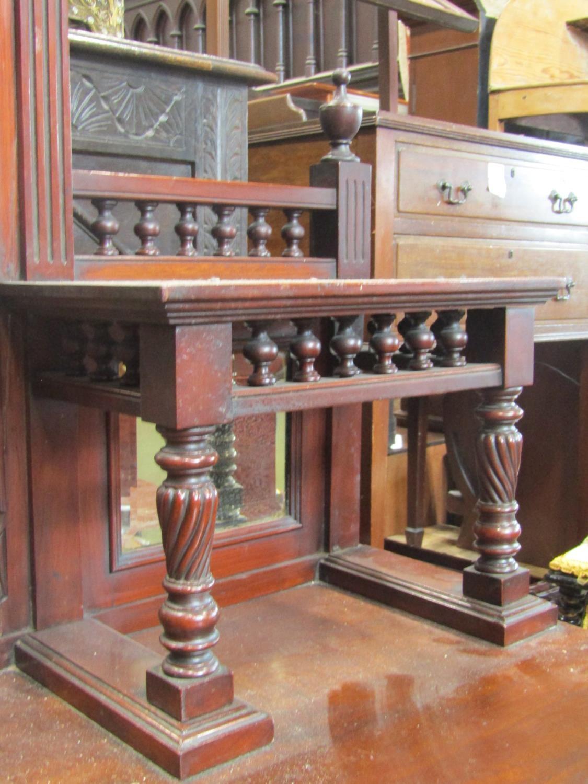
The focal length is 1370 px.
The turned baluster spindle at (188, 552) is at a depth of 110.7cm.
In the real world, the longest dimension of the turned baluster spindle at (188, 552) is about 20.1cm.
